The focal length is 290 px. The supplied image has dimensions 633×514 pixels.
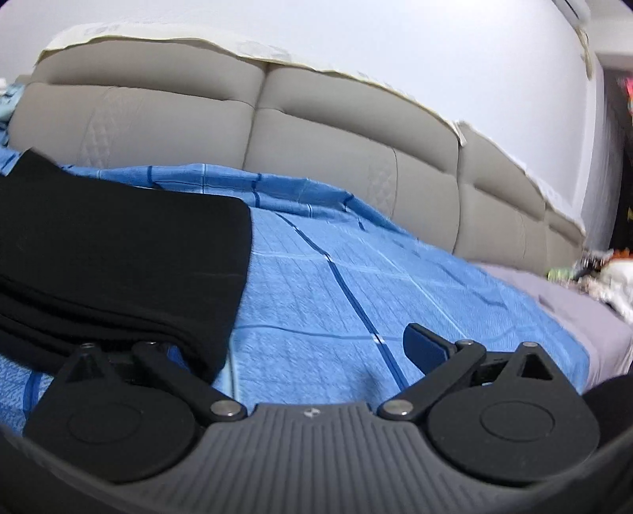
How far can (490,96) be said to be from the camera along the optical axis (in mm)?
880

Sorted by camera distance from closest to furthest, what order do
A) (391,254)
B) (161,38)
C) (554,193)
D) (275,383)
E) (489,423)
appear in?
1. (489,423)
2. (275,383)
3. (391,254)
4. (161,38)
5. (554,193)

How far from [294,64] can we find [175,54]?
0.986 feet

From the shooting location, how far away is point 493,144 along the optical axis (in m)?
0.87

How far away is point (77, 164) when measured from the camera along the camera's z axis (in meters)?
0.47

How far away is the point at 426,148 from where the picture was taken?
0.77 metres

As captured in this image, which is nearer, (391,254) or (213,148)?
(391,254)

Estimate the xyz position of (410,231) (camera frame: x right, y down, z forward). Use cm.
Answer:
(24.2, -4.4, 73.7)

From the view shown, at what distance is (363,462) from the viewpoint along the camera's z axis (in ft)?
0.13

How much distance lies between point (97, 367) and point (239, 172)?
0.52 metres

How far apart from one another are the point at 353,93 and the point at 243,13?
382mm

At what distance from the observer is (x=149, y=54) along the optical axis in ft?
1.68

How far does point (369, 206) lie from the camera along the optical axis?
65.3 centimetres

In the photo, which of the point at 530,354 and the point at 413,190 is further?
the point at 413,190

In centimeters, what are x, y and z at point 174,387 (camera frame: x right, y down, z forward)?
(-3.6, 3.5, 6.2)

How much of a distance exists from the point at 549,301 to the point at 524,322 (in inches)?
13.69

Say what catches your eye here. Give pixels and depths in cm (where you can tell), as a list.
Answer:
- pants (119,246)
- padded grey headboard (336,158): 66.5 cm
- sheet (336,276): 27.3 cm
- white wall (395,48): 73.2 cm
- grey cover (586,316)

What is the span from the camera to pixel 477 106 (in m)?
0.88
